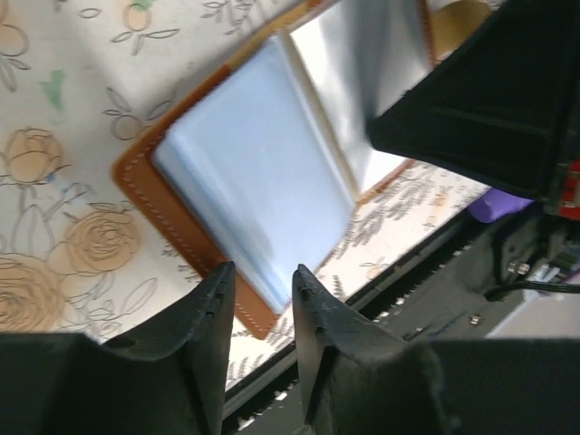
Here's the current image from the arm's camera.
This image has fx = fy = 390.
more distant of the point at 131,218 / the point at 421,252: the point at 421,252
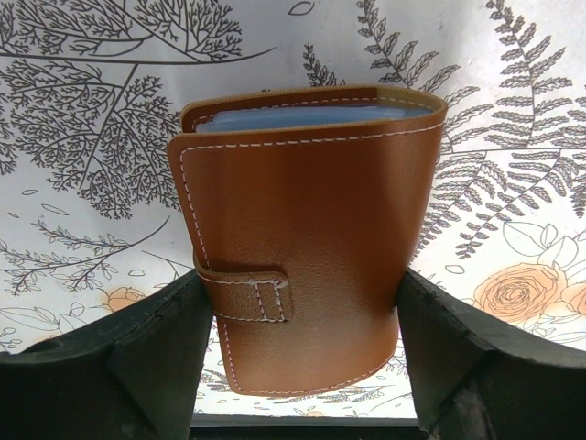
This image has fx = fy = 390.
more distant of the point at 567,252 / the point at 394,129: the point at 567,252
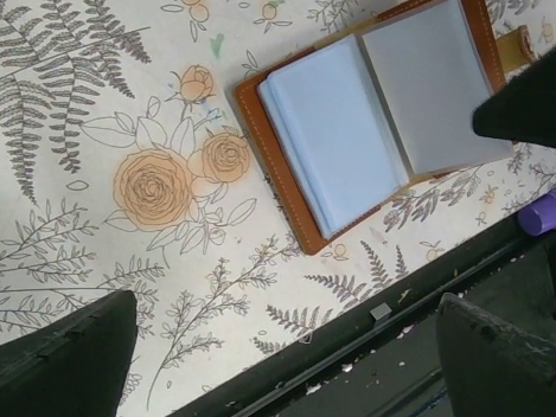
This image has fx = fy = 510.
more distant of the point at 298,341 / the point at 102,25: the point at 298,341
